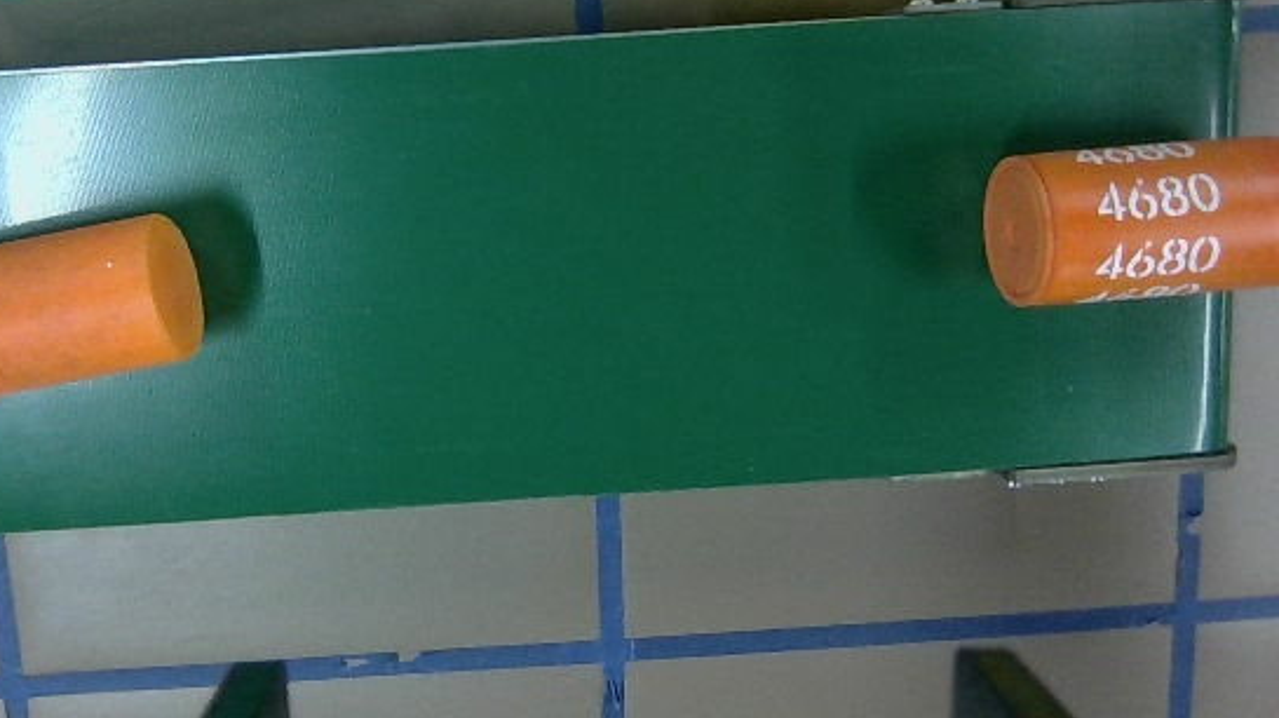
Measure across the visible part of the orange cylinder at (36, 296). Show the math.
True span: about 4.4 cm
Endpoints: (26, 241), (53, 383)
Span in pixels = sqrt((53 - 26)^2 + (383 - 241)^2) = 145 px
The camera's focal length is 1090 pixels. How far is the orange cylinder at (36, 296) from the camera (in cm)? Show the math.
Distance from the camera = focal length * true span / span in pixels = 1090 * 4.4 / 145 = 33.1 cm
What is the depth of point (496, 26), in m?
0.407
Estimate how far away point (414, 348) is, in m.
0.356
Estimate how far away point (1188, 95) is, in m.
0.350
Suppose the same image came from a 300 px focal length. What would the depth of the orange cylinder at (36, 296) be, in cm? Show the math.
Distance from the camera = focal length * true span / span in pixels = 300 * 4.4 / 145 = 9.1 cm
